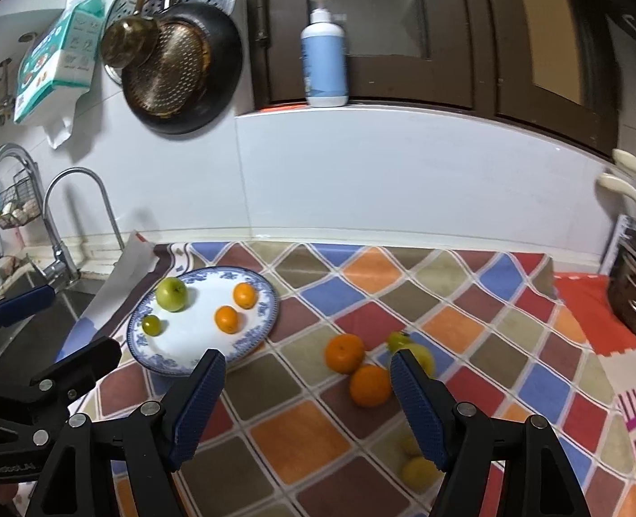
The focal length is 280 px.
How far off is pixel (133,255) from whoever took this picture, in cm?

41.6cm

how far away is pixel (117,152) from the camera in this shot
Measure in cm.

40.4cm

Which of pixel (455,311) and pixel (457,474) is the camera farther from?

Pixel (455,311)

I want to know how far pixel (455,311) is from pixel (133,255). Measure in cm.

52.7cm

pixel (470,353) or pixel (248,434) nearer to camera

Pixel (248,434)

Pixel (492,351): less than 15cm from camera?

No

